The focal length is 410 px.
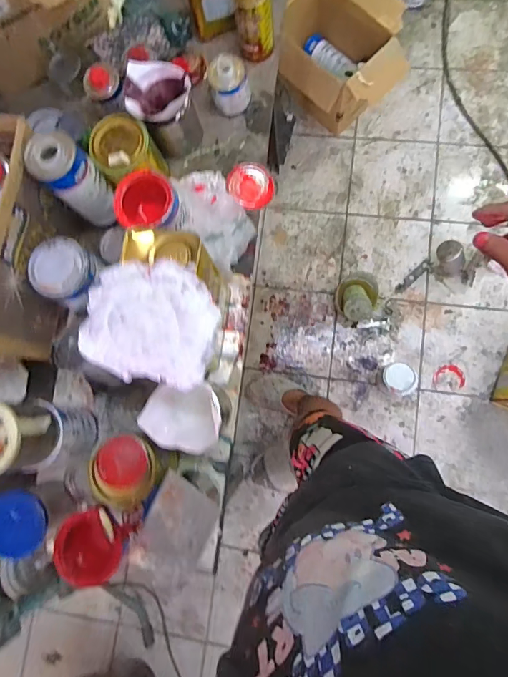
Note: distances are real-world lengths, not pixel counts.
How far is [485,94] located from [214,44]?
4.022ft

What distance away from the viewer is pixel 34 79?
0.857m

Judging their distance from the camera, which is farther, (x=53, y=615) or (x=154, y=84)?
(x=53, y=615)

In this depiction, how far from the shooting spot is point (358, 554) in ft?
1.131

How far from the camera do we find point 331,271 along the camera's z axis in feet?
4.942

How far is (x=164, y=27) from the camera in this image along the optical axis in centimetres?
84.5

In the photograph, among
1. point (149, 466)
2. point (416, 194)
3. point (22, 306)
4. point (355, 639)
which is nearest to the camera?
point (355, 639)

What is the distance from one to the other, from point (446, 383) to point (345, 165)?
0.891 meters

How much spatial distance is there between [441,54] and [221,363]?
5.438ft

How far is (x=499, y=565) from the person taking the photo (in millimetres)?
278

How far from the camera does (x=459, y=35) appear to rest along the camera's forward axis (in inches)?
63.46

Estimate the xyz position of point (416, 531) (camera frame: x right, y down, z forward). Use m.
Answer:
(0.146, 0.173, 0.366)

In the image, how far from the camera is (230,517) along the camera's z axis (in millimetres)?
1447

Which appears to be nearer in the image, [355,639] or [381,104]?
[355,639]

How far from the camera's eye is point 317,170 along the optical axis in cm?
157.8

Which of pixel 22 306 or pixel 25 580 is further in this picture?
pixel 25 580

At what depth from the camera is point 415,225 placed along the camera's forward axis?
1.508 m

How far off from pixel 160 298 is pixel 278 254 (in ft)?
3.523

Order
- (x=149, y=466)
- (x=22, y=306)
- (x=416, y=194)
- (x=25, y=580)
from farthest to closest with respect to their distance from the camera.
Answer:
(x=416, y=194)
(x=25, y=580)
(x=22, y=306)
(x=149, y=466)

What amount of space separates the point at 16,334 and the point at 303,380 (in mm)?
964

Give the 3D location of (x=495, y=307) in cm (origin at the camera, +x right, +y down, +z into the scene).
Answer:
(84.7, -10.9, 143.0)

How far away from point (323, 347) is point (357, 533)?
110.6cm

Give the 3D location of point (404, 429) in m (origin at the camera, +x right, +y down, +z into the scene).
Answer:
(0.519, 0.315, 1.406)
